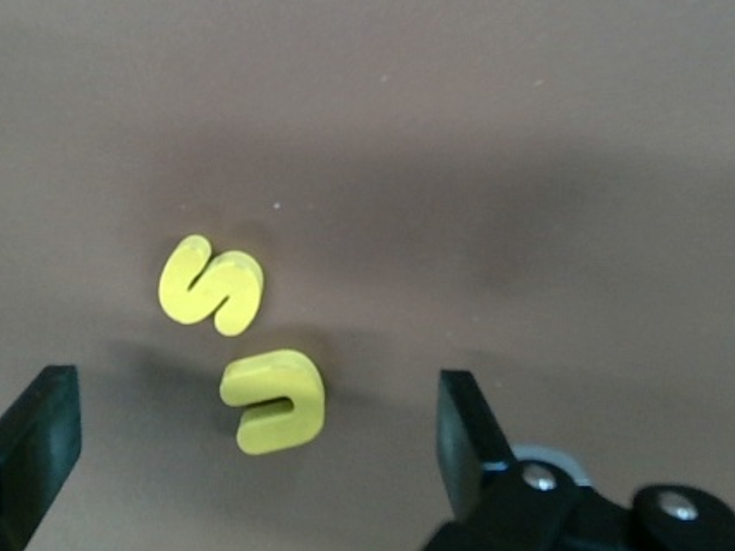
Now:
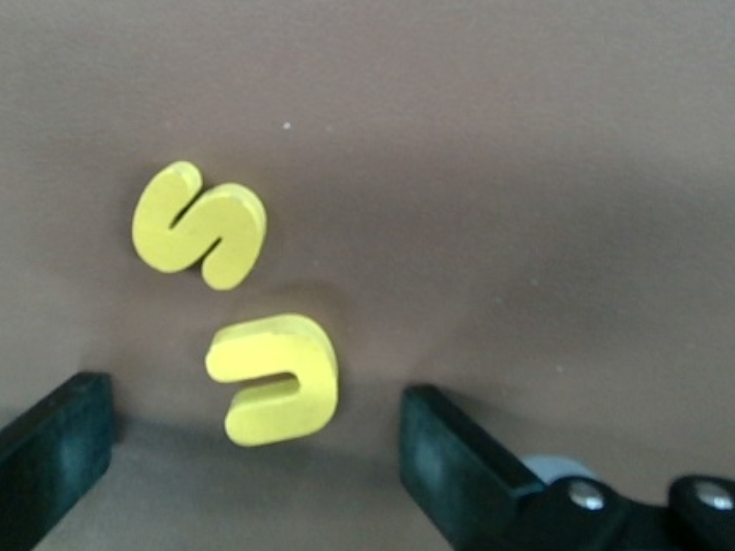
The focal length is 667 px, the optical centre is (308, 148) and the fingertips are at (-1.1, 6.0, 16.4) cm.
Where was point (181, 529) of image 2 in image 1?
[204, 518]
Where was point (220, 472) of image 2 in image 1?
[233, 474]
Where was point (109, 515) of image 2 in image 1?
[144, 512]
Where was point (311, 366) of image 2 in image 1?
[302, 392]
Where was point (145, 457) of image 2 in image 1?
[172, 465]
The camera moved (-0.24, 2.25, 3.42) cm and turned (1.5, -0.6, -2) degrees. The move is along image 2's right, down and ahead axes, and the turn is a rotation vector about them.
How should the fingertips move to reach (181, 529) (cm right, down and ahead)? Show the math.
In image 1: (204, 518)
Lens distortion: small
Corrected for the turn = (204, 518) rotated by (-1.5, 0.6, 2) degrees = (196, 537)
Disparity in x = 196 - 181 = 15 px
Pixels from centre = 196 - 308 = -112 px
Depth = (focal length · move right - pixels from centre · move ahead) / disparity = (667 · (-0.24) - (-112) · 3.42) / 15 = (-160.08 - (-383.04)) / 15 = 222.96 / 15 = 14.9 cm
Right of the camera = (x - centre x) · depth / focal length = (181 - 308) · 14.9 / 667 = -2.8 cm
Down from the camera = (y - centre y) · depth / focal length = (529 - 148) · 14.9 / 667 = 8.5 cm
From the fingertips = (right, down, depth) - fingertips = (-2.8, 8.5, 14.9) - (-1.1, 6.0, 16.4) = (-1.7, 2.5, -1.5) cm
Between the fingers? no
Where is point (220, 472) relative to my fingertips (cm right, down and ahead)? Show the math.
In image 1: (233, 474)
Lens distortion: small
Corrected for the turn = (233, 474) rotated by (-1.5, 0.6, 2) degrees = (227, 493)
Disparity in y = 493 - 472 = 21 px
Pixels from centre = 493 - 148 = 345 px
Depth = (focal length · move down - pixels from centre · move ahead) / disparity = (667 · 2.25 - 345 · 3.42) / 21 = (1500.75 - 1179.9) / 21 = 320.85 / 21 = 15.3 cm
Right of the camera = (x - centre x) · depth / focal length = (220 - 308) · 15.3 / 667 = -2.0 cm
Down from the camera = (y - centre y) · depth / focal length = (472 - 148) · 15.3 / 667 = 7.4 cm
From the fingertips = (right, down, depth) - fingertips = (-2.0, 7.4, 15.3) - (-1.1, 6.0, 16.4) = (-0.9, 1.4, -1.1) cm
Between the fingers? maybe
